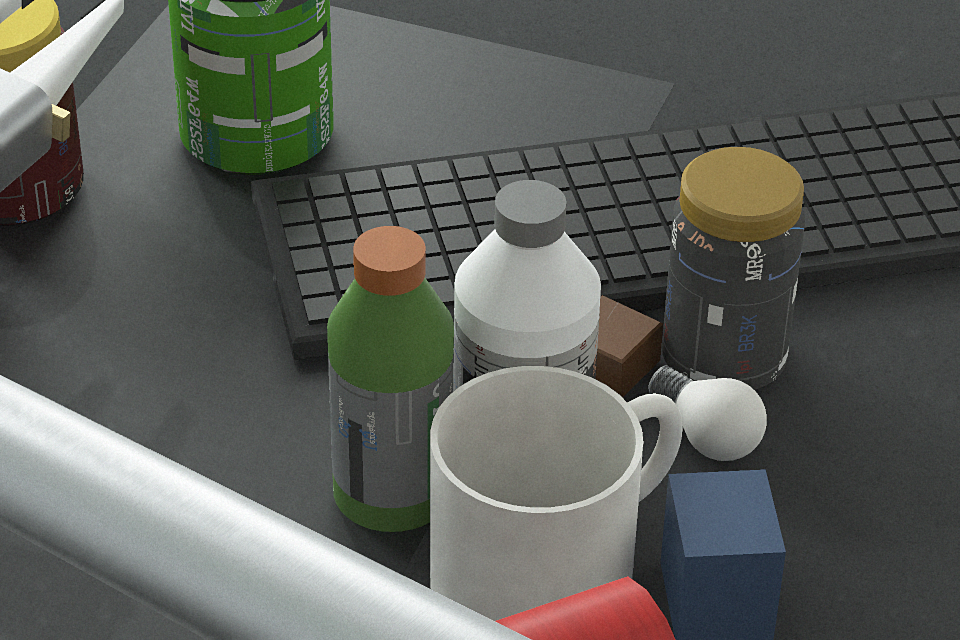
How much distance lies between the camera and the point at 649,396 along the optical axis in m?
1.02

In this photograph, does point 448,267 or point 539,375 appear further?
point 448,267

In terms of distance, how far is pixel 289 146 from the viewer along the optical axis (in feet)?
4.09

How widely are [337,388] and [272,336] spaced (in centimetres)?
14.6

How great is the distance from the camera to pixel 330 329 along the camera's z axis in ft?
3.33

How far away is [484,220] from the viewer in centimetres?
120.6

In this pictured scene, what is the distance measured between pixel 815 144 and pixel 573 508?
0.37 meters

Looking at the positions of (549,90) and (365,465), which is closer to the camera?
(365,465)

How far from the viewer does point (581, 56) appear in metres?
1.35

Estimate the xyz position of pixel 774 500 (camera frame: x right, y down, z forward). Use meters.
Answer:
(0.133, 0.082, 1.082)

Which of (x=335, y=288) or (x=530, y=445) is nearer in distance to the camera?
(x=530, y=445)

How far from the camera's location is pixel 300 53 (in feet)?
3.99

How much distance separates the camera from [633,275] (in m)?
1.18

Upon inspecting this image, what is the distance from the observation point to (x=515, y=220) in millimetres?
995

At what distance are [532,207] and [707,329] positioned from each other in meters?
0.14

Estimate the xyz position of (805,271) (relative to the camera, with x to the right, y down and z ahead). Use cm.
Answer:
(16.2, -2.4, 118.6)

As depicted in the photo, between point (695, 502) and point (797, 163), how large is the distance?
29.9 cm
